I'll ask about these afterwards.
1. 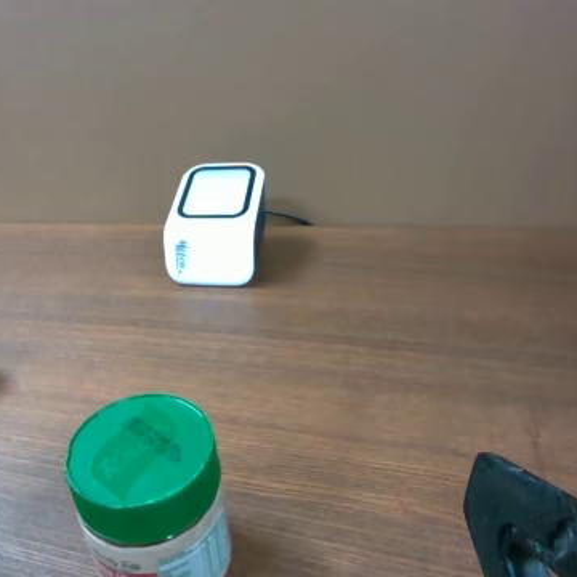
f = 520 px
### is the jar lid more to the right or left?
Left.

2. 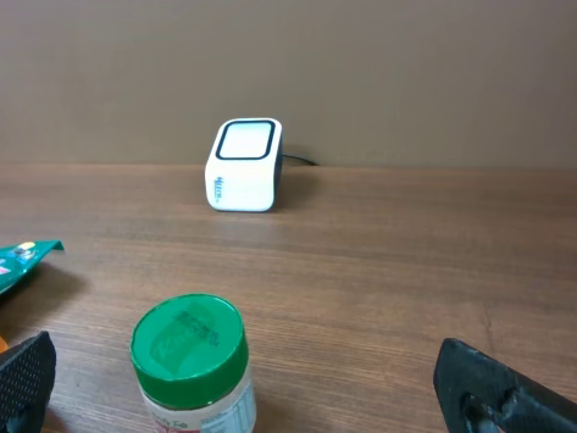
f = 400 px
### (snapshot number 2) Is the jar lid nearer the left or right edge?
Left.

